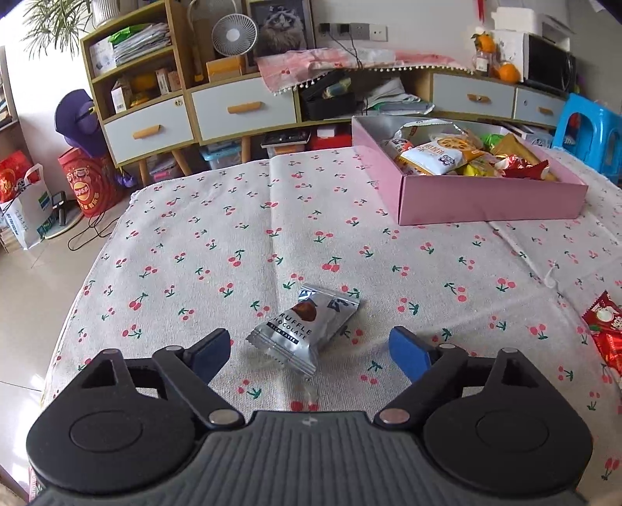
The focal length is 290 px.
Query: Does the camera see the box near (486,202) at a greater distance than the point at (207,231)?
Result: No.
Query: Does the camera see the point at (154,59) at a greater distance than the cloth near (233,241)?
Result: Yes.
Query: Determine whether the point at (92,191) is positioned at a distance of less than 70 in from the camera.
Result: Yes.
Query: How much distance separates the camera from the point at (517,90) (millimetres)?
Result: 871 mm.
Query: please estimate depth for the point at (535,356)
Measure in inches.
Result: 4.9 in.
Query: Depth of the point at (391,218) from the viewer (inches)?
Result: 9.3 in.
